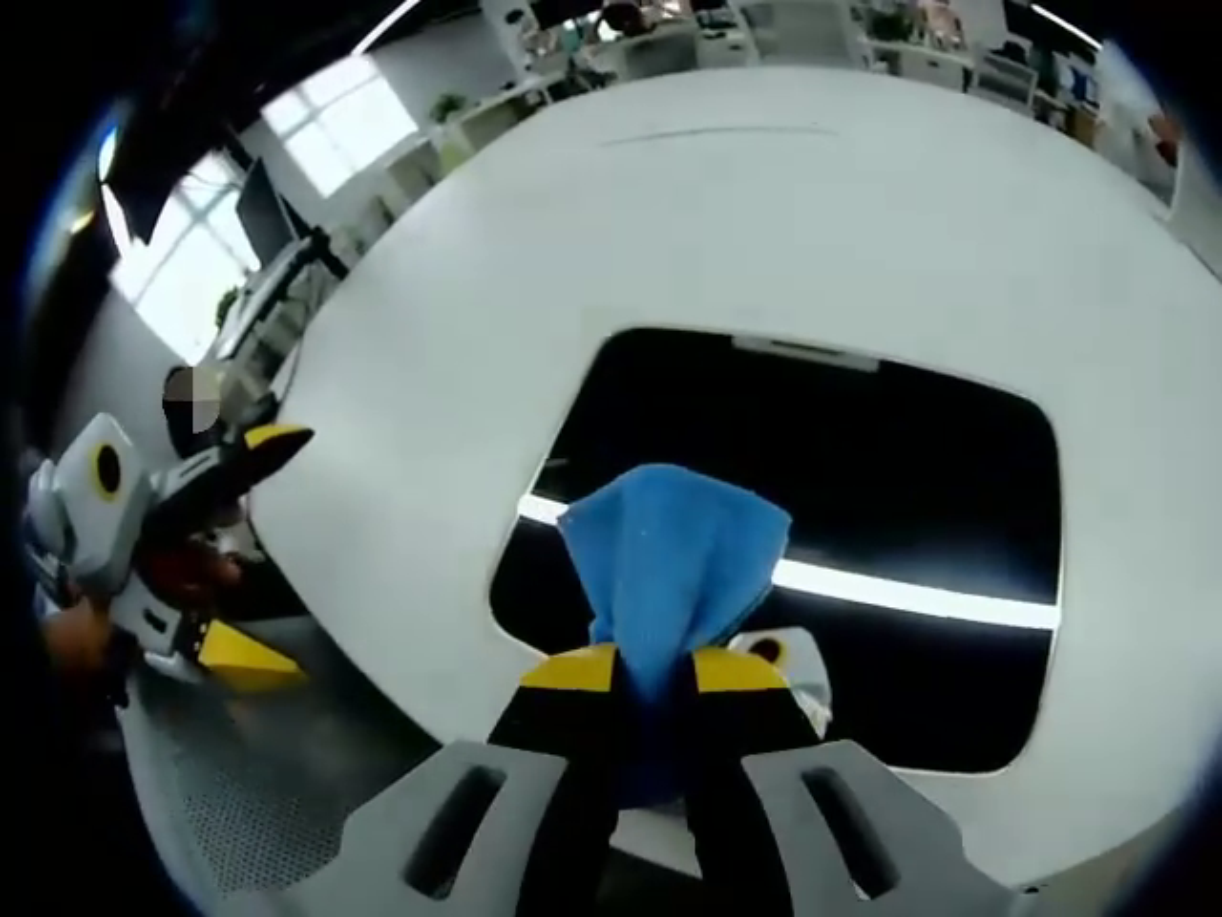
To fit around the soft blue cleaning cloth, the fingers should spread six centimetres.
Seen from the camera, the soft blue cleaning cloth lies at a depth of eleven centimetres.
